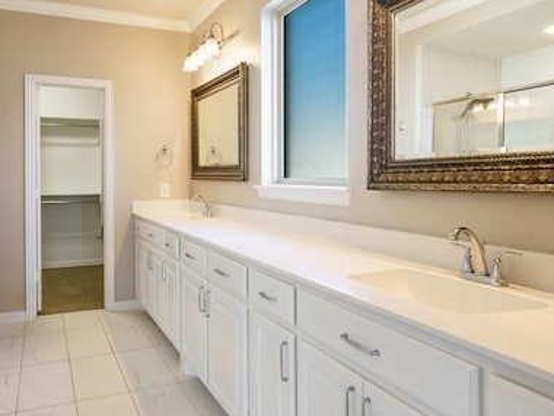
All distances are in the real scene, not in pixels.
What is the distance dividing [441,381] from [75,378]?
2.27 meters

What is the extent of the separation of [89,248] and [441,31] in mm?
5022

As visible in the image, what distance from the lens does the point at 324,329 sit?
138 centimetres

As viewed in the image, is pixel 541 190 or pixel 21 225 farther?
pixel 21 225

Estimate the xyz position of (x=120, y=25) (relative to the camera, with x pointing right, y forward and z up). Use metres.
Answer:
(-1.43, 3.57, 1.66)

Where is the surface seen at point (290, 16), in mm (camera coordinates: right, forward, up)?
(81, 2685, 1243)

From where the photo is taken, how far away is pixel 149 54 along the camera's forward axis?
3714 millimetres

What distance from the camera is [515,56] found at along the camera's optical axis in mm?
1379

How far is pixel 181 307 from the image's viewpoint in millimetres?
2599

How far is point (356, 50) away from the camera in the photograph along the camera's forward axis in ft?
6.52

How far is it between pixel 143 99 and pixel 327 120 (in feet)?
6.75

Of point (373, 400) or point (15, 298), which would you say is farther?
point (15, 298)

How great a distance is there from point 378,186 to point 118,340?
2283mm

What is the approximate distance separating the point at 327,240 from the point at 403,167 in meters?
0.60

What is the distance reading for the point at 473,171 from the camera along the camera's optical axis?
1511 mm

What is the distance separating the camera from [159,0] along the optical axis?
331cm

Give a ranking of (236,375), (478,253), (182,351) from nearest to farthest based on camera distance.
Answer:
(478,253) < (236,375) < (182,351)

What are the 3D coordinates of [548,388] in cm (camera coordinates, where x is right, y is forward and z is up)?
(47, 84, -31)

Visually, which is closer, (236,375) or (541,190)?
(541,190)

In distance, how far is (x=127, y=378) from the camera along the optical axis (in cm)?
256

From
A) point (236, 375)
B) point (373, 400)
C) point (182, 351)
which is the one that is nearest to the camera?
point (373, 400)

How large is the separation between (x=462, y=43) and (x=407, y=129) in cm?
37

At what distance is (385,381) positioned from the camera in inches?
45.7
